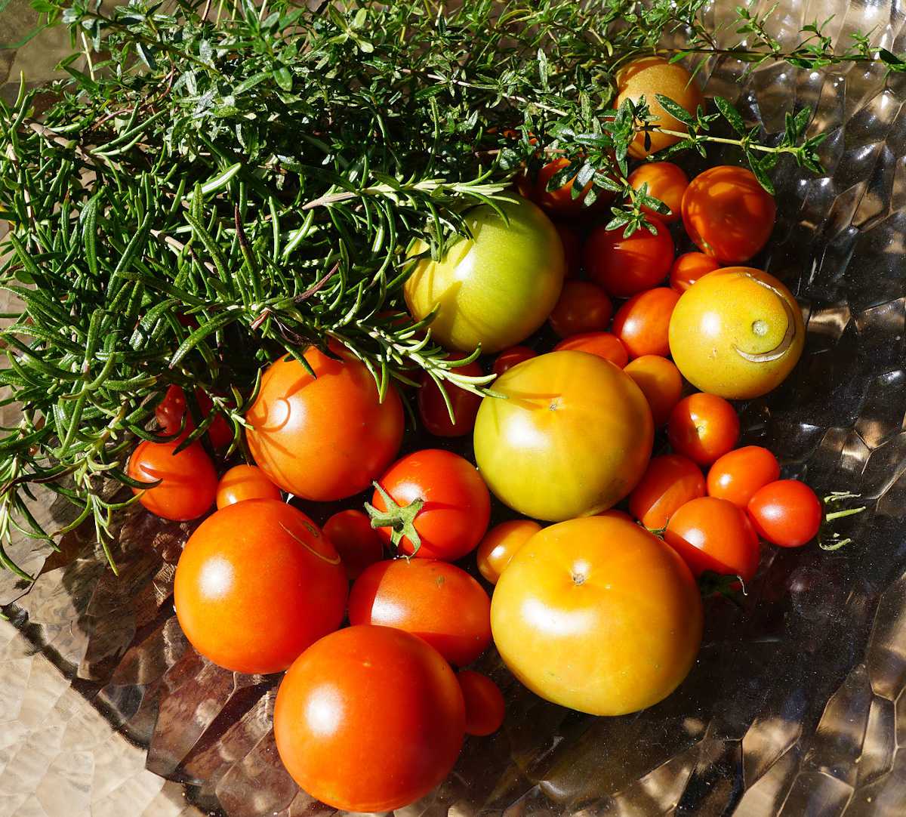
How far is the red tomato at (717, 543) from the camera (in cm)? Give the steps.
Endpoints: (663, 538), (758, 538)
Physical size ≈ 3.1 cm
Size in the image = 758 − 663 = 95 px
Focal length ≈ 940 px
Depth = focal length × physical size / size in the image = 940 × 3.1 / 95 = 30.7 cm
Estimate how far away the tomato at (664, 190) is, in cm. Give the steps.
Endpoints: (640, 165), (680, 216)
Physical size ≈ 2.5 cm
Size in the image = √((680 − 640)² + (216 − 165)²) = 65 px
Depth = focal length × physical size / size in the image = 940 × 2.5 / 65 = 36.2 cm
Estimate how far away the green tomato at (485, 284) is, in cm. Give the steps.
Endpoints: (433, 338), (553, 224)
Physical size ≈ 5.8 cm
Size in the image = √((553 − 433)² + (338 − 224)²) = 166 px
Depth = focal length × physical size / size in the image = 940 × 5.8 / 166 = 32.8 cm
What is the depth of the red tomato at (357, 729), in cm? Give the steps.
Endpoints: (273, 718), (465, 718)
Physical size ≈ 5.7 cm
Size in the image = 465 − 273 = 192 px
Depth = focal length × physical size / size in the image = 940 × 5.7 / 192 = 27.9 cm
